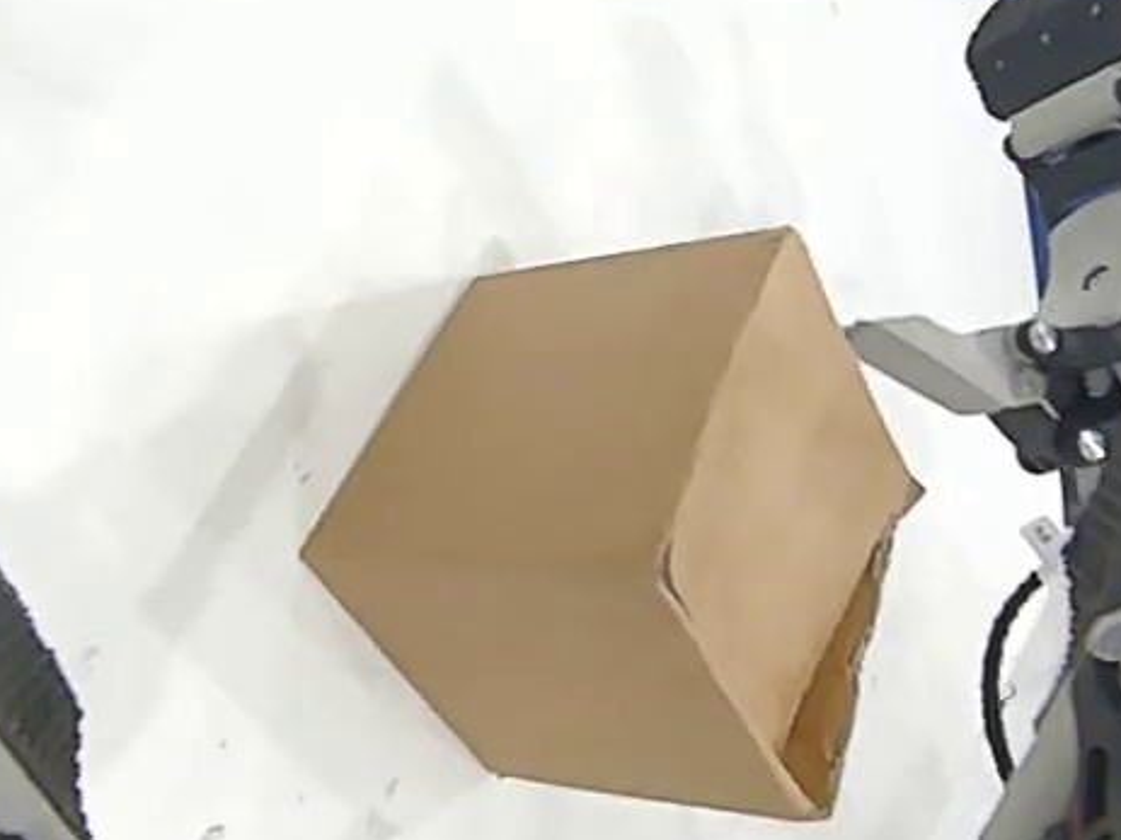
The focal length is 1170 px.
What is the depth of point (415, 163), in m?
0.255
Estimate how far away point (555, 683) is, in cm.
21.5
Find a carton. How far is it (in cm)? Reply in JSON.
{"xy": [606, 533], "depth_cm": 18.7}
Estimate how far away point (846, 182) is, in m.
0.476
